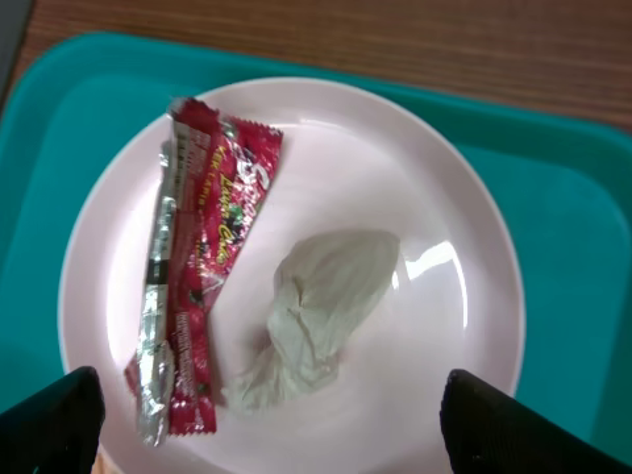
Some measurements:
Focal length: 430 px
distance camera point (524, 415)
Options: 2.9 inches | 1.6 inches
2.9 inches
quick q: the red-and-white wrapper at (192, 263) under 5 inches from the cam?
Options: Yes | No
No
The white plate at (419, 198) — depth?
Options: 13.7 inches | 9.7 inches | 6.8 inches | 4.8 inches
6.8 inches
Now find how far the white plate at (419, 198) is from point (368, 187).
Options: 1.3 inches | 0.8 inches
0.8 inches
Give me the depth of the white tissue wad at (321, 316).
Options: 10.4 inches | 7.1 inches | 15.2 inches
7.1 inches
